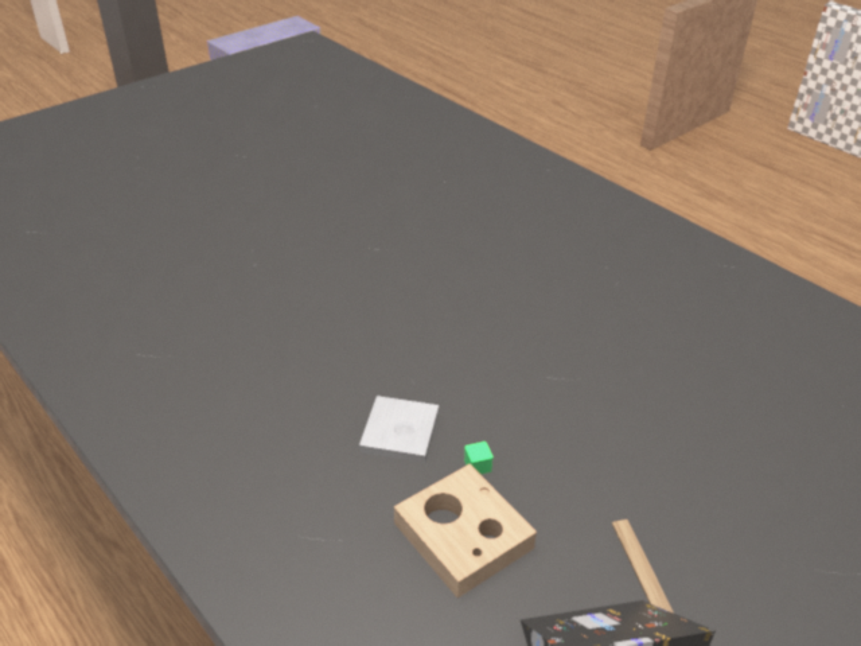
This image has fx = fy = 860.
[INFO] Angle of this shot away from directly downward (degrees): 50 degrees
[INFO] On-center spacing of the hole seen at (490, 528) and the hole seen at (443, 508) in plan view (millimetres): 54 mm
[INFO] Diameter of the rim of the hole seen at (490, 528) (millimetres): 26 mm
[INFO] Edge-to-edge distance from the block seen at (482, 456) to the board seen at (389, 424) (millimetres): 43 mm
